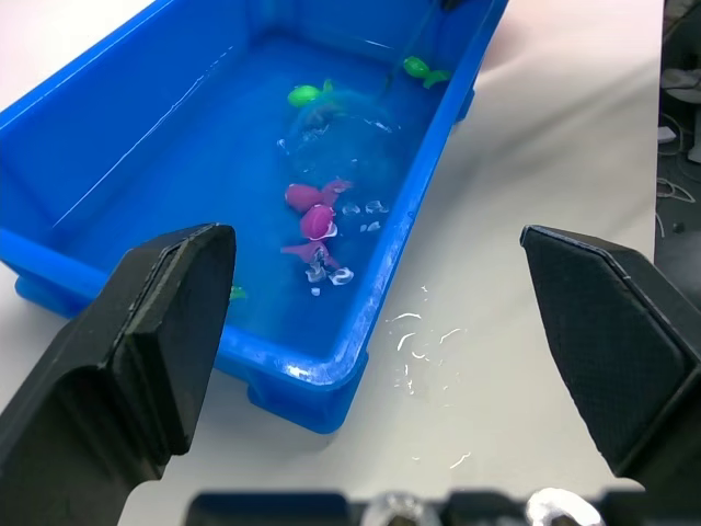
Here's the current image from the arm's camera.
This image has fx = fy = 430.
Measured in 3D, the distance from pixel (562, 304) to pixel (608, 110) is 36 centimetres.
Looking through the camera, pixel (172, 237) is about 8 centimetres away.
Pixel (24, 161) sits 20 centimetres from the camera.
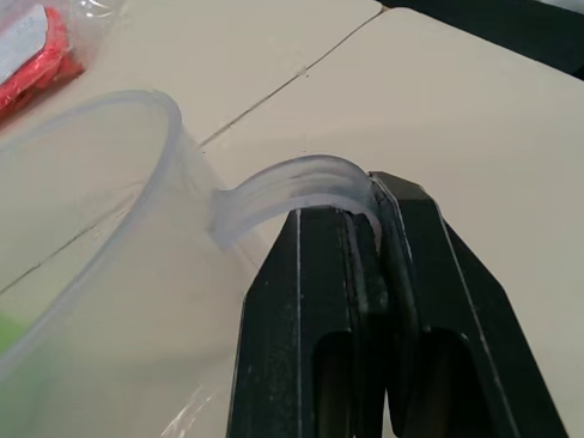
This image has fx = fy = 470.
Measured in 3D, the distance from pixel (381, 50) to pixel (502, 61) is 7 centimetres.
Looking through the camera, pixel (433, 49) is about 25 centimetres away.
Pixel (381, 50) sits 27 centimetres from the camera.
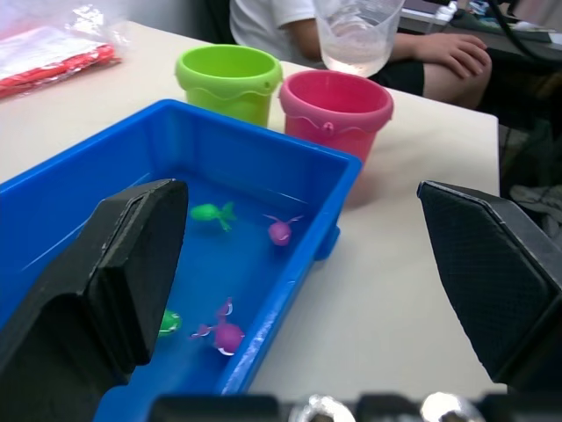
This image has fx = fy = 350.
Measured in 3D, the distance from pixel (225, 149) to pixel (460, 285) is 27 centimetres.
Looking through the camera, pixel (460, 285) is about 8 centimetres away.
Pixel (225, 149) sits 32 centimetres from the camera.
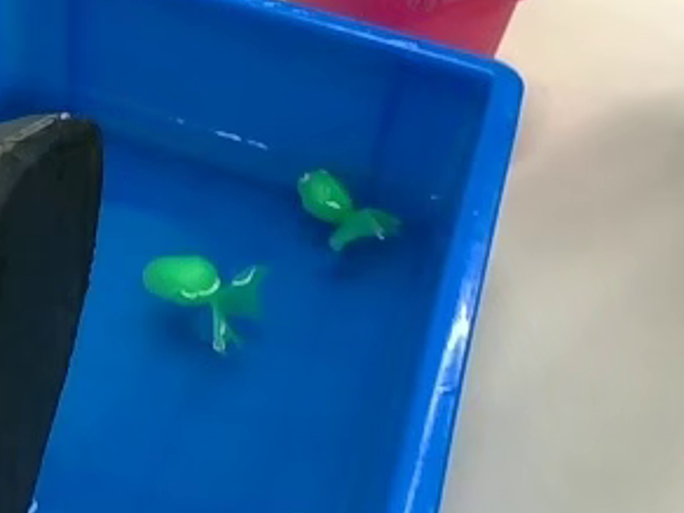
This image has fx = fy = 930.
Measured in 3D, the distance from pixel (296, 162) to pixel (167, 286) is 7 centimetres.
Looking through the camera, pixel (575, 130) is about 42 centimetres away.
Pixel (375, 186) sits 33 centimetres from the camera.
